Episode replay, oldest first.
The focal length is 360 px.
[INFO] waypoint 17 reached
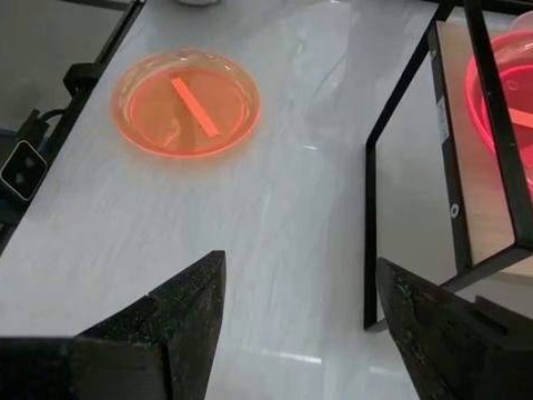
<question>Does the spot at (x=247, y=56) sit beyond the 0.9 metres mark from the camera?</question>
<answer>No.</answer>
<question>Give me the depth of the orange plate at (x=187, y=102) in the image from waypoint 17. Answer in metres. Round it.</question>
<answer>0.39</answer>
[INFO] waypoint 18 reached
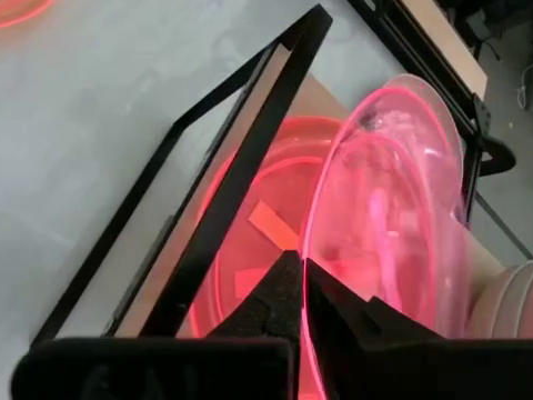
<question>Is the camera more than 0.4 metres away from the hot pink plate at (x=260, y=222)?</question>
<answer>No.</answer>
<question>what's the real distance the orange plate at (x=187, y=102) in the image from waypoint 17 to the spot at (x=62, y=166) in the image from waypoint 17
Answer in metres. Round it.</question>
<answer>0.14</answer>
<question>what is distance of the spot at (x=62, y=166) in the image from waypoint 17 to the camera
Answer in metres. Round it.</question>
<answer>0.34</answer>
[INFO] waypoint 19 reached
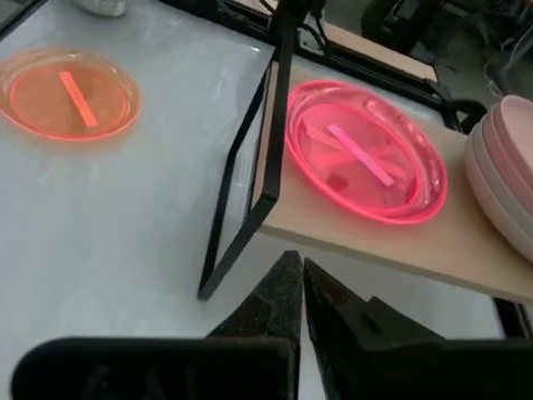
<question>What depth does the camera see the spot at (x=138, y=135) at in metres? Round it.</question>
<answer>0.43</answer>
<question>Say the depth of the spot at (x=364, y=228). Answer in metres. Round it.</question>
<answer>0.26</answer>
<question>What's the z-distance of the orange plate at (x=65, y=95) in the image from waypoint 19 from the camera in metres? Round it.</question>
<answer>0.42</answer>
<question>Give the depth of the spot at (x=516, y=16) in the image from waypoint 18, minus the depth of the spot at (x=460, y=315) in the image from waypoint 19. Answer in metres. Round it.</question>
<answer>1.88</answer>
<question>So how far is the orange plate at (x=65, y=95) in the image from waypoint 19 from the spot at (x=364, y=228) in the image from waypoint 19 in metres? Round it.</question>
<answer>0.37</answer>
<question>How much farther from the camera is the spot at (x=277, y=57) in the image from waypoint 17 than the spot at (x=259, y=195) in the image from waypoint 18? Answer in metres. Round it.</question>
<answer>0.29</answer>
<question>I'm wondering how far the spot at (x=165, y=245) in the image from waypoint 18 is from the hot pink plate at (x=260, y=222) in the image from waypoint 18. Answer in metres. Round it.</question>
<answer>0.04</answer>
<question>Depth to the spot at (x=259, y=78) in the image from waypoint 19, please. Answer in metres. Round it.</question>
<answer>0.58</answer>
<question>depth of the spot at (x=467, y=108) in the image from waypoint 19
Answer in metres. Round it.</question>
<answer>0.72</answer>
